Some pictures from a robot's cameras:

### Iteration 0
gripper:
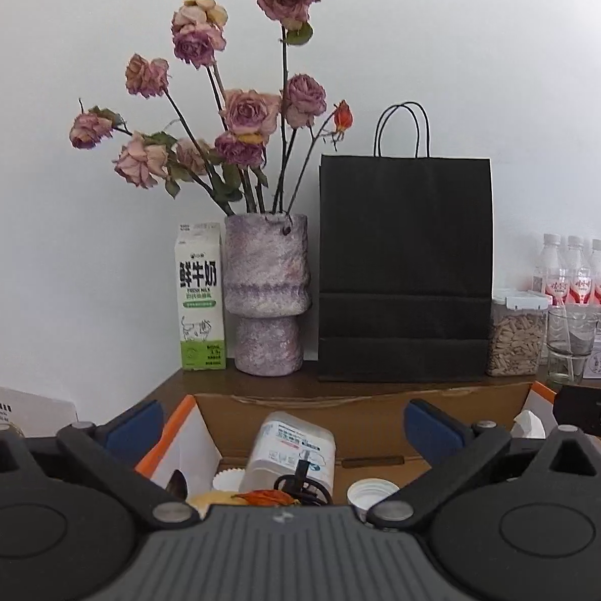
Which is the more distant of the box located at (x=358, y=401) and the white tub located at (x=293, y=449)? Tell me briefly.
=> The box, by depth.
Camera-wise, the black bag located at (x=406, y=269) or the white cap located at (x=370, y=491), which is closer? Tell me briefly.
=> the white cap

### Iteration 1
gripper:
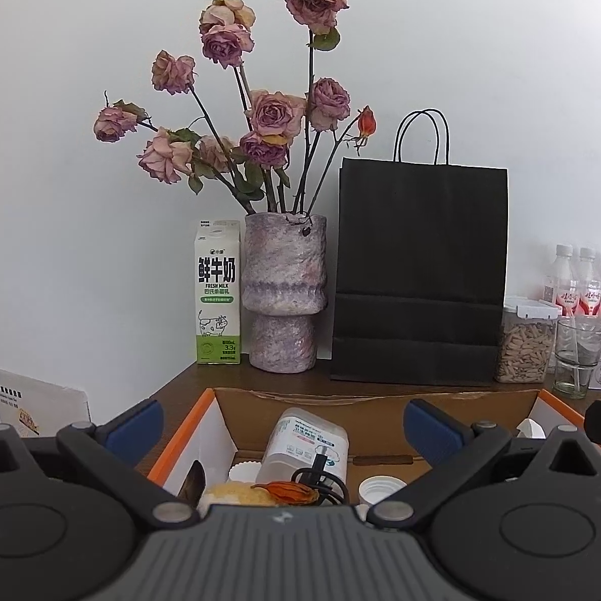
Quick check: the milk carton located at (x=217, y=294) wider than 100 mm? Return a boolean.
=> False
